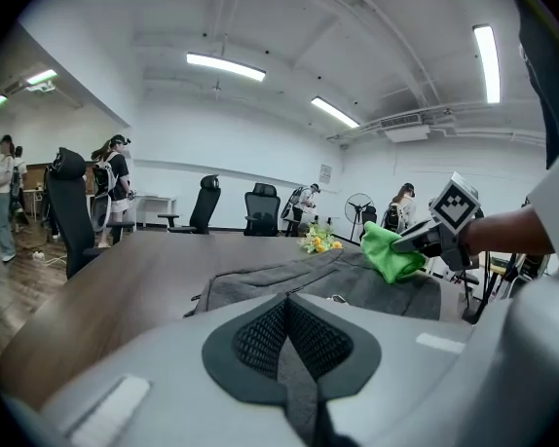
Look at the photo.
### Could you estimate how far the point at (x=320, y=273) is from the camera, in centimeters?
~33.4cm

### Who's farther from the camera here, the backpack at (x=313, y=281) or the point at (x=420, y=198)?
the point at (x=420, y=198)

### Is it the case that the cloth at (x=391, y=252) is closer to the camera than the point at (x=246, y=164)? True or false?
true

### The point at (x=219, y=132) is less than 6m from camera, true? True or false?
true

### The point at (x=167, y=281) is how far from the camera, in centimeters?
~27.4cm

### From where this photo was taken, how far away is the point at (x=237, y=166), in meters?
~3.146m

